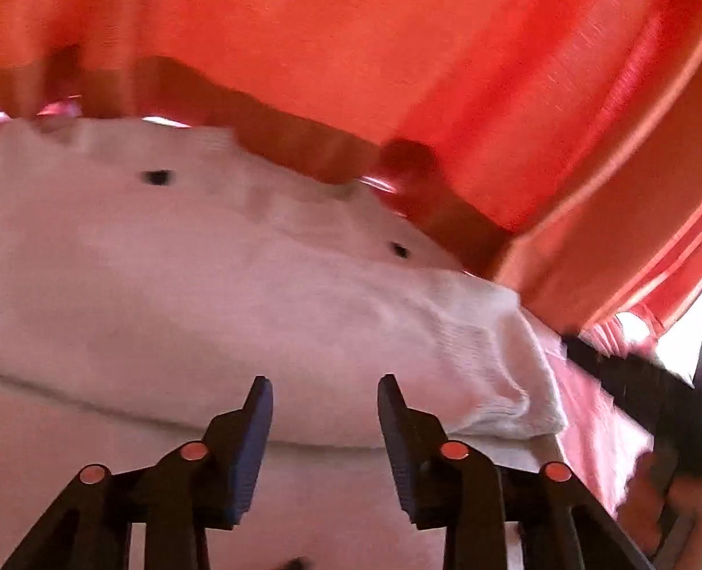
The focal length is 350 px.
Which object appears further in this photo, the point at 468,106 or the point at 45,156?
the point at 468,106

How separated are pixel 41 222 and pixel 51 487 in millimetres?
152

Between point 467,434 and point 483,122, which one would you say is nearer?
point 467,434

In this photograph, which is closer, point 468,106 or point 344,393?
point 344,393

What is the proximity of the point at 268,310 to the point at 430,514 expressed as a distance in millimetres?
150

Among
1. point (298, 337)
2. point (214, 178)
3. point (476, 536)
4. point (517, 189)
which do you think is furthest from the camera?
point (517, 189)

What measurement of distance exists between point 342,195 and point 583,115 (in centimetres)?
25.1

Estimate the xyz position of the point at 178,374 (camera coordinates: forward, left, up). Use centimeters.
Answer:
(14.8, 8.0, -4.2)

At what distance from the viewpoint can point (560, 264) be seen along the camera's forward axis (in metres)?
0.37

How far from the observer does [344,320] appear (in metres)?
0.22

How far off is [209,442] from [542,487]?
0.08 m

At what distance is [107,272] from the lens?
15.6 centimetres

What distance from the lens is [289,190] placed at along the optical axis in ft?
0.93

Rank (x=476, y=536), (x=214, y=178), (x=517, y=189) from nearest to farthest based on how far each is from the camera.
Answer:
(x=476, y=536)
(x=214, y=178)
(x=517, y=189)

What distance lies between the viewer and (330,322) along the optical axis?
211 millimetres

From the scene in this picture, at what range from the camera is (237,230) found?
21.8cm

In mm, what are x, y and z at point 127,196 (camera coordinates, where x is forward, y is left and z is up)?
(186, 140, 58)

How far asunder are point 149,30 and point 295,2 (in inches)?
4.54

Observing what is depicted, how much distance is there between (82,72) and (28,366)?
0.25 meters

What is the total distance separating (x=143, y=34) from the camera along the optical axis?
0.613ft

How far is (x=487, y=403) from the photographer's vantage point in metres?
0.21

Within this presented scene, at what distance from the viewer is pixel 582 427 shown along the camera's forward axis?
0.30 metres

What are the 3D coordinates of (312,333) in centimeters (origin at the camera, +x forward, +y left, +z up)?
(19.9, 2.2, -2.7)
